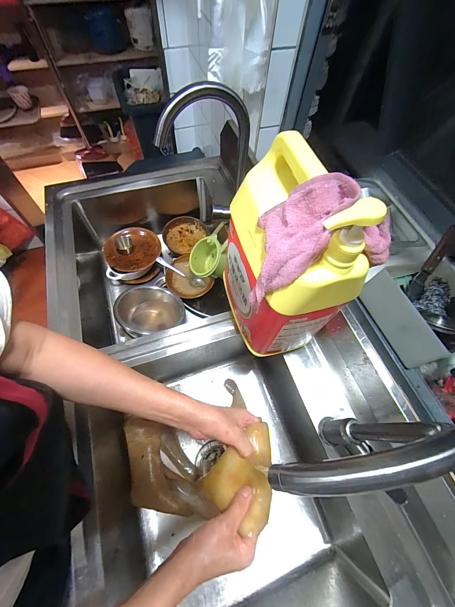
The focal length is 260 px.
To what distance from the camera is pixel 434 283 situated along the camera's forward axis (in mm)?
556

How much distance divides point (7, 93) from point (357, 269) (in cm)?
279.9

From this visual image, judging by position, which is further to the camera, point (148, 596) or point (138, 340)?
point (138, 340)

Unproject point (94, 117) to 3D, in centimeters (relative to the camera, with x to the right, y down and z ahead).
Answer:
(-113.9, -158.9, 218.8)

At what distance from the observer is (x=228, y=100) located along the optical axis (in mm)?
479

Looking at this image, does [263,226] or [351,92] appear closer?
[263,226]

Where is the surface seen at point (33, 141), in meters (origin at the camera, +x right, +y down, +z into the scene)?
(-1.615, -1.347, 2.136)

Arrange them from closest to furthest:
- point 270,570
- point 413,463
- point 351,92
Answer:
point 413,463 → point 270,570 → point 351,92

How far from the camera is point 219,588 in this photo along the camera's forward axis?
21.89 inches

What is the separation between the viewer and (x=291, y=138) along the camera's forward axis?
364 mm

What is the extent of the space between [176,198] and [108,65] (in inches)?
61.50

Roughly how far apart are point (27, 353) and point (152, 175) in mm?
703

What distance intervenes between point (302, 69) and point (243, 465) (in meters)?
0.694

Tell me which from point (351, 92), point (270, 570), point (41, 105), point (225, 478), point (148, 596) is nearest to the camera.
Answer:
point (148, 596)

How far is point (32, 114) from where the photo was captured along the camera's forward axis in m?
2.014

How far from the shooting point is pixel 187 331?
588mm

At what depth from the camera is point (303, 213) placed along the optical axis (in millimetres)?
315

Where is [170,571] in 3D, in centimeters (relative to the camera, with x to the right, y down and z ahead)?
(-6.4, 30.3, 28.9)

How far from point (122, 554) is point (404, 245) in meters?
0.967

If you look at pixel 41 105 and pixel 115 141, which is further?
pixel 115 141

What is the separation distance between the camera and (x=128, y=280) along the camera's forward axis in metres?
0.884

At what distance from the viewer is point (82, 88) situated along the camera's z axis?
197.2cm

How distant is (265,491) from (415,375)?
37.2cm
